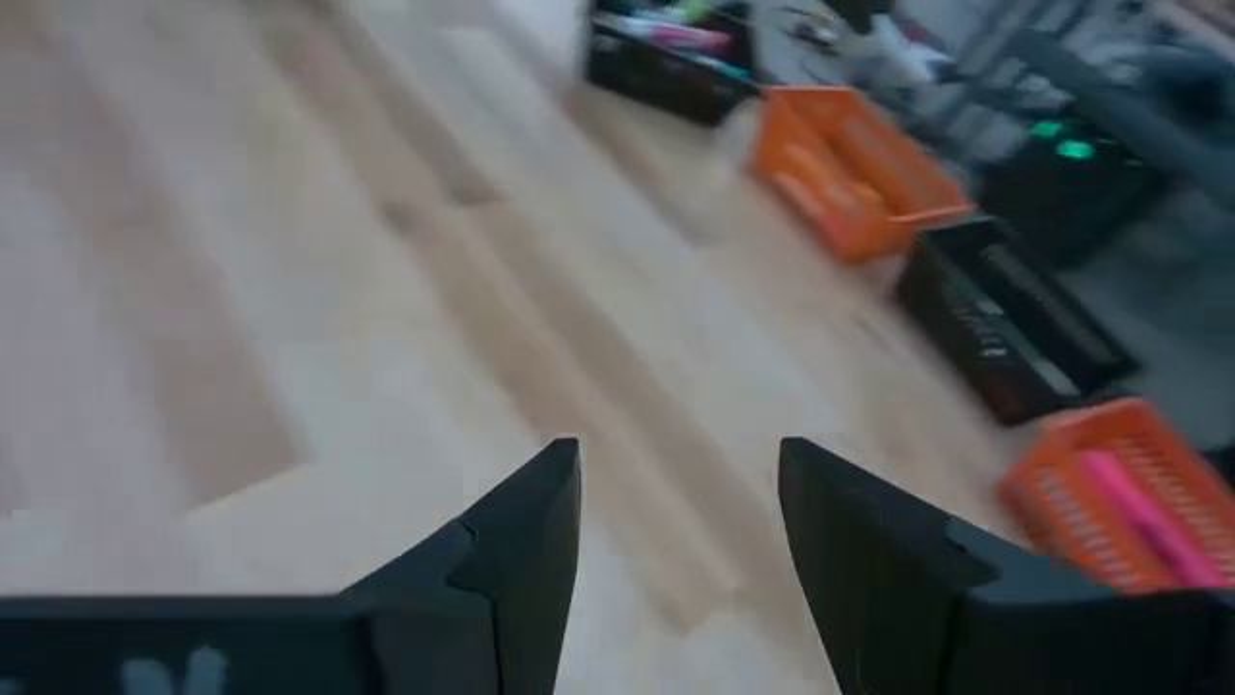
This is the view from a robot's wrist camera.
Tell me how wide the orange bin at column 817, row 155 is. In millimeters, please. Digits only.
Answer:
154
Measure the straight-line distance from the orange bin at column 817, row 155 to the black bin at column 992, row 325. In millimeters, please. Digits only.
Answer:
169
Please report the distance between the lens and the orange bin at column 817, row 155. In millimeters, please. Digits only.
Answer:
461
